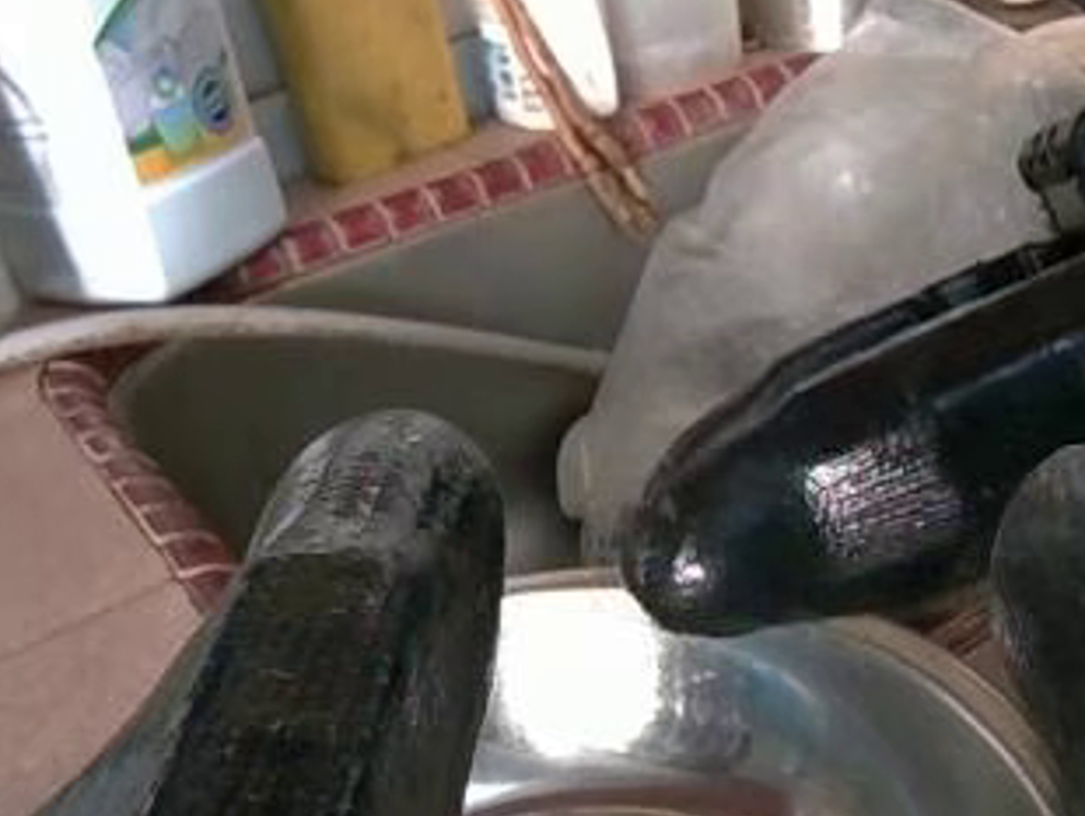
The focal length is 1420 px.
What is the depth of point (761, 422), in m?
0.17
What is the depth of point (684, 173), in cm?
58.0
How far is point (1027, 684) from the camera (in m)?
0.10
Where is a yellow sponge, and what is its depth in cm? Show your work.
Location: (348, 1)
Endpoints: (284, 76), (444, 23)
Apparent span = √((444 - 284)² + (76 - 23)²) = 169 px
Actual span ≈ 6.7 cm
Depth = focal length · actual span / apparent span = 1420 · 6.7 / 169 = 56.3 cm
